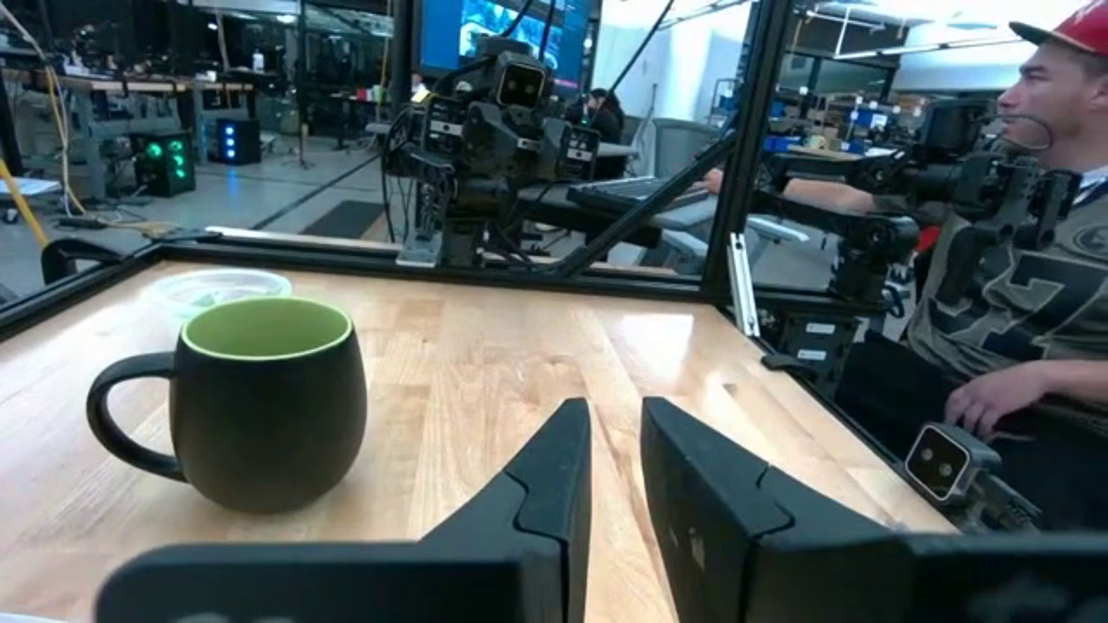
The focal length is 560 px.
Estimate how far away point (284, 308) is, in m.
0.34
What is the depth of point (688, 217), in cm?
101.5
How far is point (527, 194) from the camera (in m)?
1.11
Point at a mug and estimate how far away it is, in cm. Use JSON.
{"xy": [264, 372], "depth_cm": 27.1}
